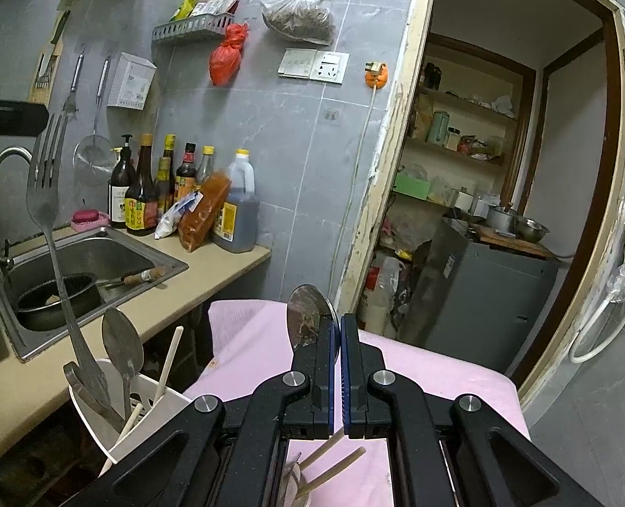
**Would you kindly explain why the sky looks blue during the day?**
Air molecules scatter the shorter blue wavelengths of sunlight more strongly than the longer red ones.

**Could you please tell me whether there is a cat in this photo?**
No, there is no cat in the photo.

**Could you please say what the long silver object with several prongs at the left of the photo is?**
A metal fork

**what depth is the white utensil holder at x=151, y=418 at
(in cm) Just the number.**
15.3

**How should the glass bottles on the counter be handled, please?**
Grip each one gently but firmly around its body and keep it upright so that it doesn't slip or spill.

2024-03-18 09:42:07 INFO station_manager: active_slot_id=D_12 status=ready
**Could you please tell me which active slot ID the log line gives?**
D_12

